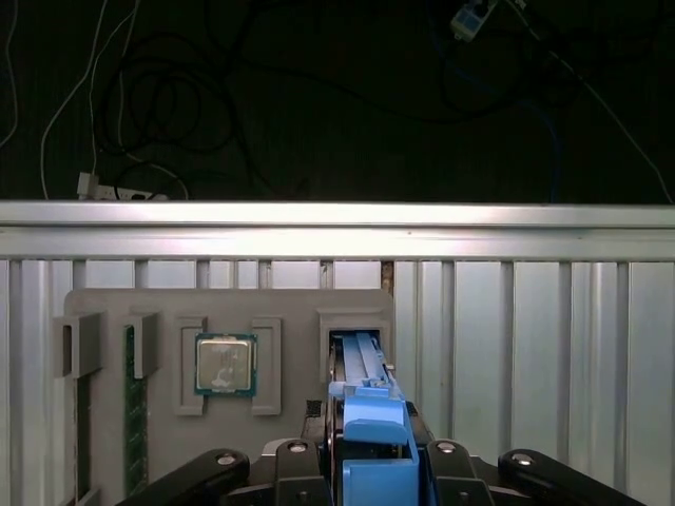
- the memory stick at pixel (131,411) depth (from camera): 243 millimeters.
- the grey parts tray at pixel (158,306) depth (from camera): 263 millimeters.
- the processor chip at pixel (224,365) depth (from camera): 253 millimeters.
- point (61,98) depth (from camera): 1092 millimeters.
- point (182,106) depth (from camera): 1091 millimeters.
- point (138,78) depth (from camera): 1090 millimeters.
